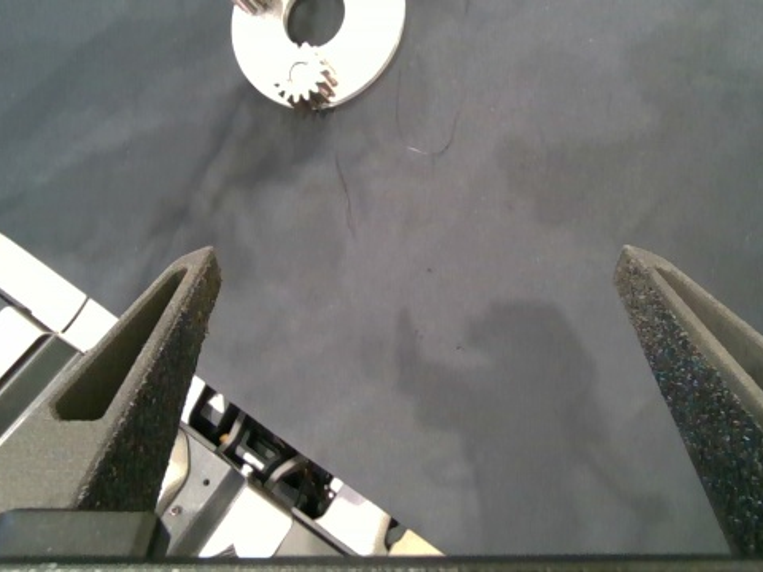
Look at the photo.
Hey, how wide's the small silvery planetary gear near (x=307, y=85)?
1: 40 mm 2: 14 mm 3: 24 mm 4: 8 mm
1

